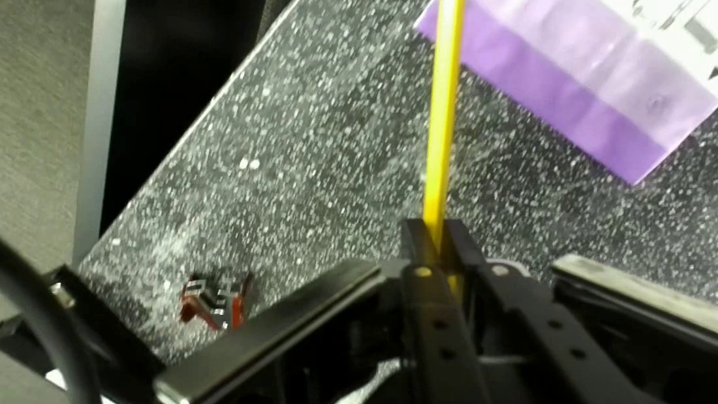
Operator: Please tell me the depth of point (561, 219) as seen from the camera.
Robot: 32.7 cm
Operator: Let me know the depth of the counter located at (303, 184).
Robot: 31.8 cm
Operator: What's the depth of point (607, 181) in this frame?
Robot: 31.3 cm
